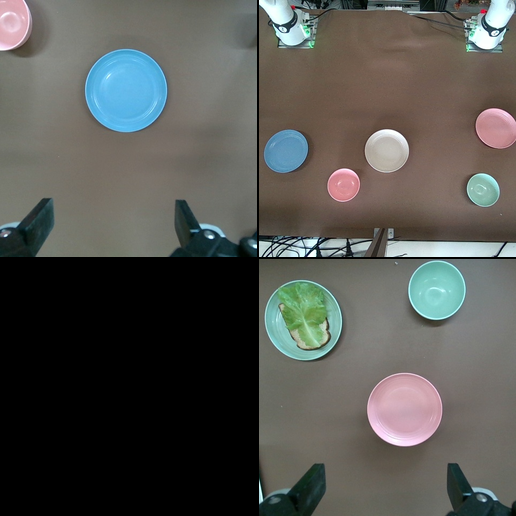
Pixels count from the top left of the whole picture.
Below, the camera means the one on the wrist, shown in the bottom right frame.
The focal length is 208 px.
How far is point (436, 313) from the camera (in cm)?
52.9
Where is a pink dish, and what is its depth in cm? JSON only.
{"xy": [404, 409], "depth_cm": 56.7}
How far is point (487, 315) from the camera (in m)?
0.539
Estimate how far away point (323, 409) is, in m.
0.575
